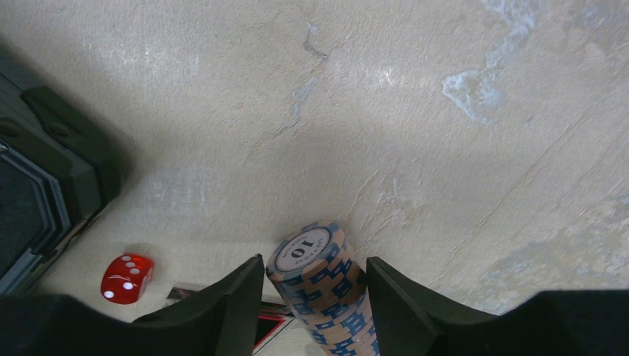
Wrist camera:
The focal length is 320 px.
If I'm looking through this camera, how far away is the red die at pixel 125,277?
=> Approx. 15 cm.
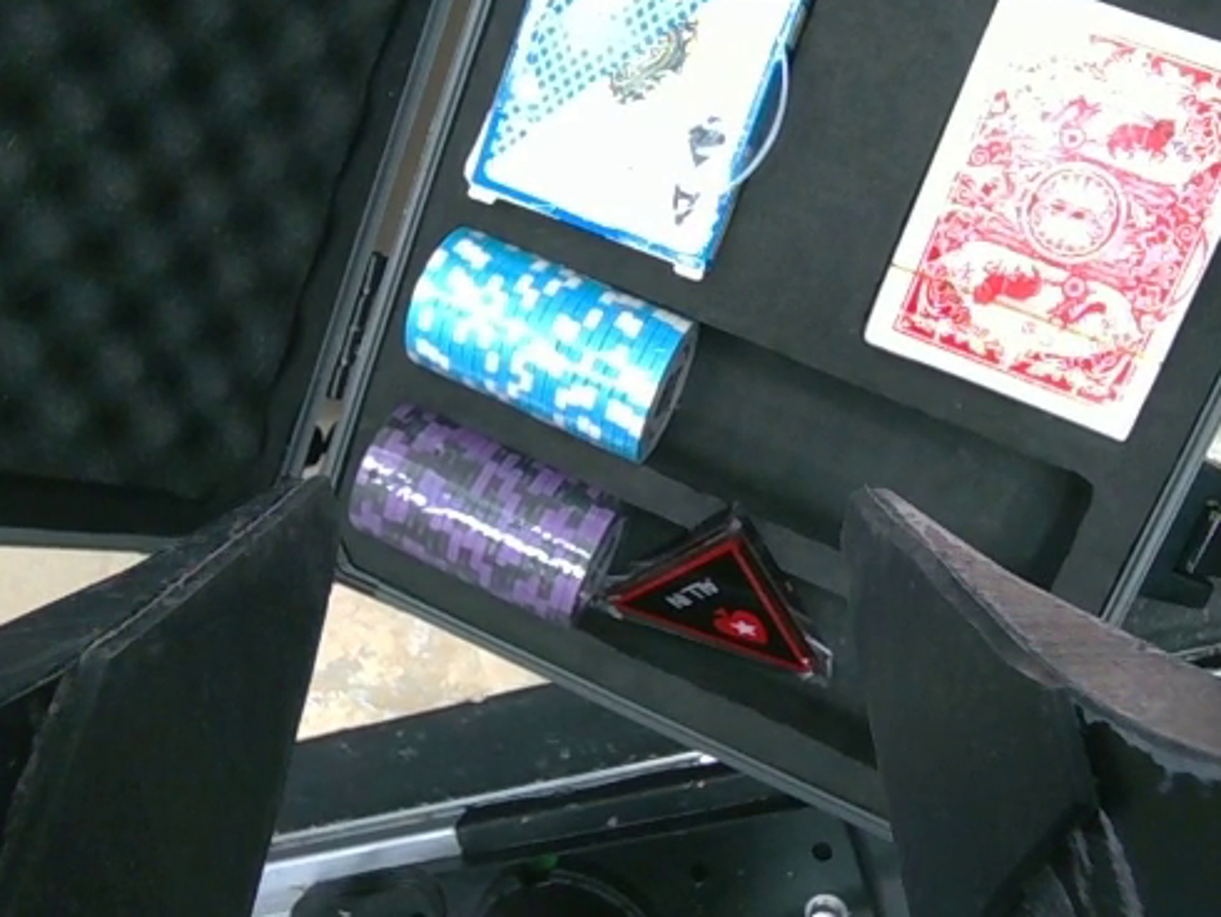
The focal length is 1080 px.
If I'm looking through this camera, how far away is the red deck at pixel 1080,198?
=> Approx. 24 cm.
